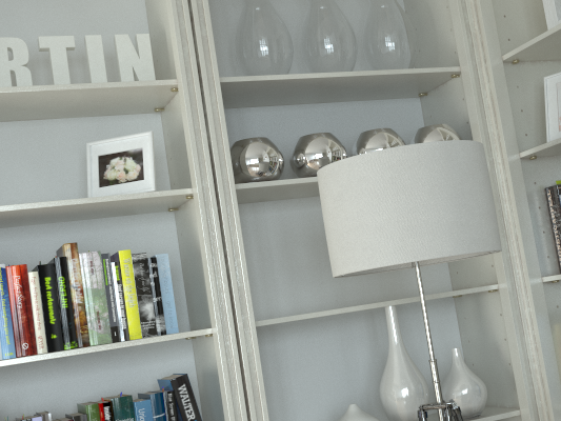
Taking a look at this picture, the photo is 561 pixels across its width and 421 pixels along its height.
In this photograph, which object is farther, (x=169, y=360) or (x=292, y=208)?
(x=292, y=208)

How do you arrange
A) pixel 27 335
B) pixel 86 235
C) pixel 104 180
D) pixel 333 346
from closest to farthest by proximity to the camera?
pixel 27 335
pixel 104 180
pixel 86 235
pixel 333 346

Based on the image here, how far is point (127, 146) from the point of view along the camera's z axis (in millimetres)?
2755

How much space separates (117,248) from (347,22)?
3.50 feet

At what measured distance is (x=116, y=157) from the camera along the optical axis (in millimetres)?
2757

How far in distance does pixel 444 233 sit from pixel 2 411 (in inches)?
57.0

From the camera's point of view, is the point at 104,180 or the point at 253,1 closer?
the point at 104,180

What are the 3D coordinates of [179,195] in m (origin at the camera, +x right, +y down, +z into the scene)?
(-0.29, -0.04, 2.71)

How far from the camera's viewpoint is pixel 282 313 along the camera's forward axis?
3100 mm

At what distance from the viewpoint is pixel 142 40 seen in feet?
9.38

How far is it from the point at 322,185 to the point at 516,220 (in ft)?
3.09

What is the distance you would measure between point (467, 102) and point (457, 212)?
3.34 ft

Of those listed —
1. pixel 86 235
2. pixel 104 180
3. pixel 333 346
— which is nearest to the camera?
pixel 104 180

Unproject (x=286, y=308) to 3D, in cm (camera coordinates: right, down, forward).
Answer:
(2, 33, 311)

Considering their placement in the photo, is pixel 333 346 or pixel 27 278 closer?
pixel 27 278

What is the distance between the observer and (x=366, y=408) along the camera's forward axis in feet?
10.3

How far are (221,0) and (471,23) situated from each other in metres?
0.85

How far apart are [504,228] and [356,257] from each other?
38.8 inches

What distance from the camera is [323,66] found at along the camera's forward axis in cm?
309

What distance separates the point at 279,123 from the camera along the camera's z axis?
3207 millimetres

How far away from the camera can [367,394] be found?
316 cm

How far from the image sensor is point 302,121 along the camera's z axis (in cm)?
324

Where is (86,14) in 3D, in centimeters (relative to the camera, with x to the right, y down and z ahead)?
(-62, -63, 304)
